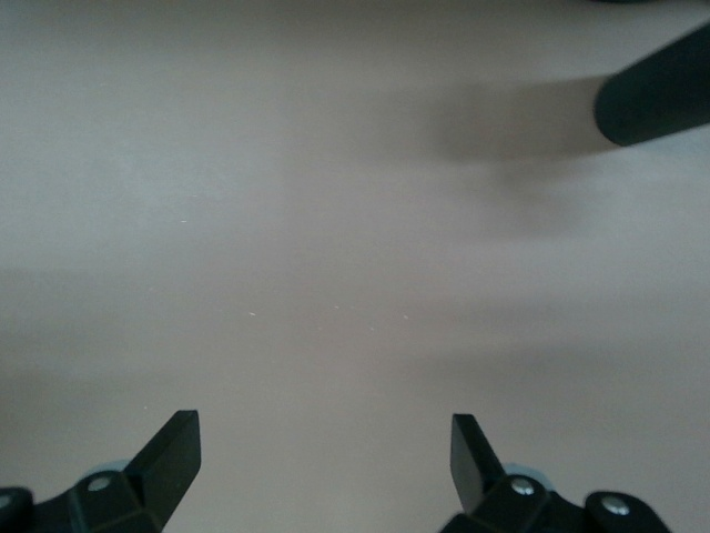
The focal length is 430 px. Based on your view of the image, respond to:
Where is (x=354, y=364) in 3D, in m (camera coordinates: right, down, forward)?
(-0.005, 0.127, 0.567)

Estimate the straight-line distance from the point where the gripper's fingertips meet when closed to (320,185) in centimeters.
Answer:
41.6

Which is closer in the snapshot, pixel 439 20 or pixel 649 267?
pixel 439 20

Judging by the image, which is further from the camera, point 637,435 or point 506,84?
point 637,435

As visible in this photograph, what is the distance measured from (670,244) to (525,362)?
0.251 metres

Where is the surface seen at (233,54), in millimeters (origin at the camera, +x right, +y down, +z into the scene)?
(-153, -262, 525)

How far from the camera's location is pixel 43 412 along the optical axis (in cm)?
55.5

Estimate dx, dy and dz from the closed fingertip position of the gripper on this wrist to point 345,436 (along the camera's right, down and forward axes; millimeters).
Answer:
(-6, 167, 412)

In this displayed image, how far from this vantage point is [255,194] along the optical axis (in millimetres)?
542

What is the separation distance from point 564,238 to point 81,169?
0.623 meters

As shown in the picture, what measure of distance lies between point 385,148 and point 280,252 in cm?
18.8

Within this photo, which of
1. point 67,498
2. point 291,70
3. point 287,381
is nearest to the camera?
point 67,498

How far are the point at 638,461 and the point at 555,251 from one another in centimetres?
32.4

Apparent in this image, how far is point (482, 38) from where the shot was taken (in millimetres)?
537

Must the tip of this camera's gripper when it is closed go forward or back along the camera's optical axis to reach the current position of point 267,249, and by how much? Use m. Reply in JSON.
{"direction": "forward", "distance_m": 0.385}

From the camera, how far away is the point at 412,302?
56.3 cm

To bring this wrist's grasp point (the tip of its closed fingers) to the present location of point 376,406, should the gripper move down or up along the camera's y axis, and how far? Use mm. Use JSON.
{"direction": "down", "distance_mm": 126}

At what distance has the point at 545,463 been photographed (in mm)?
591

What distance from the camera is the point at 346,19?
1.730ft

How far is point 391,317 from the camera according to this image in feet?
1.848

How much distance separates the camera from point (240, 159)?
537mm

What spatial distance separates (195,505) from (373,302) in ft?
1.200

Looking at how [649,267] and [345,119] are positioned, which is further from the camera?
[649,267]

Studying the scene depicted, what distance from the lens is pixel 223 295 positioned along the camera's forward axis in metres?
0.551

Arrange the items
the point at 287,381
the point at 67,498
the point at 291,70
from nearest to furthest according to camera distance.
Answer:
1. the point at 67,498
2. the point at 291,70
3. the point at 287,381

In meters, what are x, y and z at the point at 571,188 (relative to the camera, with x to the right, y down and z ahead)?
(0.280, -0.105, 0.559)

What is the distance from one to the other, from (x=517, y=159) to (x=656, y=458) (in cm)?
46.2
